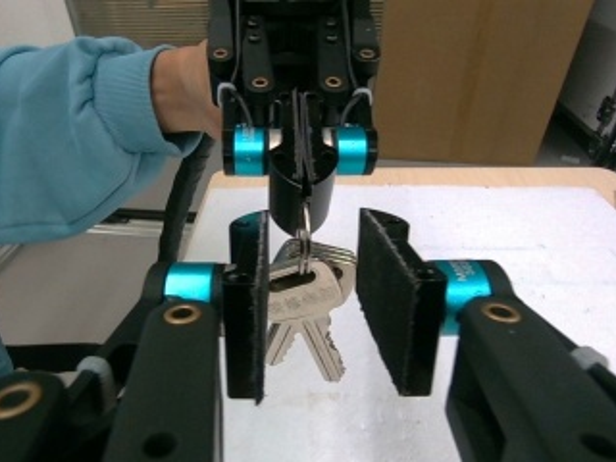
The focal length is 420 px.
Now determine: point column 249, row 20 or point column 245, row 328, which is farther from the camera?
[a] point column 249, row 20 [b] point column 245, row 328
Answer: [a] point column 249, row 20
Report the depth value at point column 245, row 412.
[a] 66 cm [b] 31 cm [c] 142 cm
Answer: [b] 31 cm
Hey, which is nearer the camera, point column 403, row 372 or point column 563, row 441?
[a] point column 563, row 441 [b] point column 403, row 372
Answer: [a] point column 563, row 441
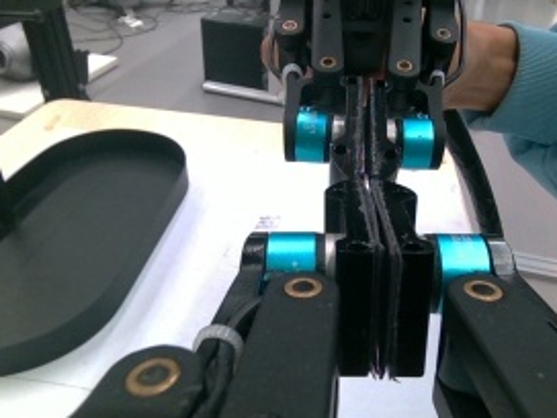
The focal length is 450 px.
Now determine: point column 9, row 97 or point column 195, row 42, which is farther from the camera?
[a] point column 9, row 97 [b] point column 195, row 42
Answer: [b] point column 195, row 42
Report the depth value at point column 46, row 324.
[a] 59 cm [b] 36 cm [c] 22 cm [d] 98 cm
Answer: [b] 36 cm
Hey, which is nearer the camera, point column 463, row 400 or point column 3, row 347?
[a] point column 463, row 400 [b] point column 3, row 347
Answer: [a] point column 463, row 400
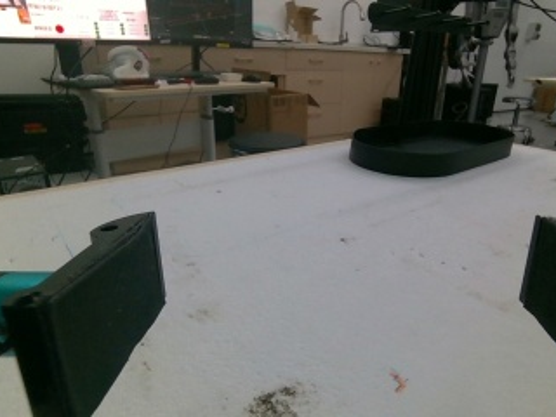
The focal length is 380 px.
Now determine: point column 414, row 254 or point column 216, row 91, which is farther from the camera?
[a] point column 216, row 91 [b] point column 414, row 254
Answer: [a] point column 216, row 91
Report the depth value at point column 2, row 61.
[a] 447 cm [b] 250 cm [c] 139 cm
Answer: [b] 250 cm
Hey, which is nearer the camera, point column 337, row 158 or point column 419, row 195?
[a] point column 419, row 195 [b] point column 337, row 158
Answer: [a] point column 419, row 195
